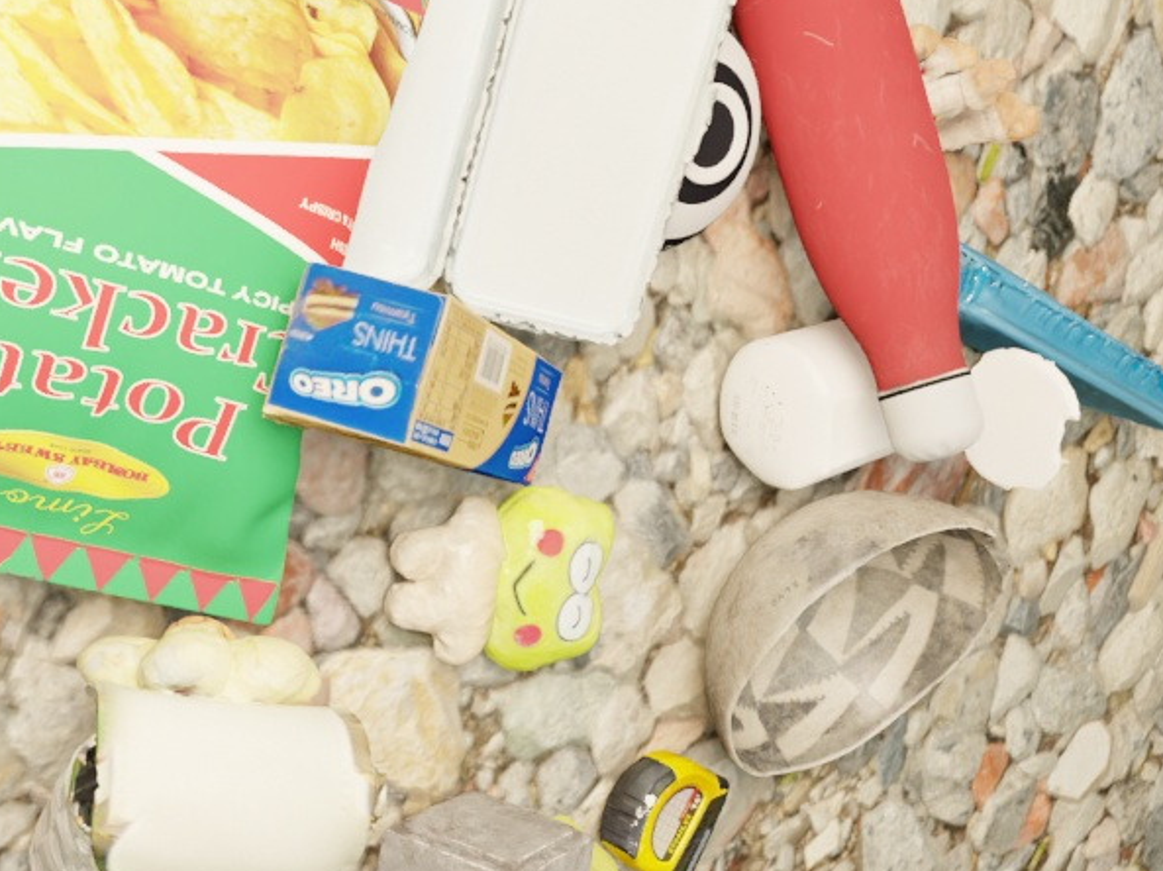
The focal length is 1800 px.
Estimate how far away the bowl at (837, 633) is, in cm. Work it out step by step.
Opposite edges: (734, 761), (980, 515)
Physical size ≈ 18.1 cm
Size in pixels = √((980 − 734)² + (761 − 515)²) = 348 px
Depth = focal length × physical size / size in pixels = 1800 × 18.1 / 348 = 93.6 cm
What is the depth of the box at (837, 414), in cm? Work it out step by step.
Opposite edges: (719, 405), (1080, 405)
Physical size ≈ 17.7 cm
Size in pixels = 1080 − 719 = 361 px
Depth = focal length × physical size / size in pixels = 1800 × 17.7 / 361 = 88.3 cm
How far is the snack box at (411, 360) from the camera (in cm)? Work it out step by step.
Opposite edges: (284, 336), (553, 408)
Physical size ≈ 10.8 cm
Size in pixels = √((553 − 284)² + (408 − 336)²) = 278 px
Depth = focal length × physical size / size in pixels = 1800 × 10.8 / 278 = 69.9 cm
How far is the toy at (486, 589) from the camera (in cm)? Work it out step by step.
Opposite edges: (391, 558), (609, 558)
Physical size ≈ 10.1 cm
Size in pixels = 609 − 391 = 218 px
Depth = focal length × physical size / size in pixels = 1800 × 10.1 / 218 = 83.4 cm
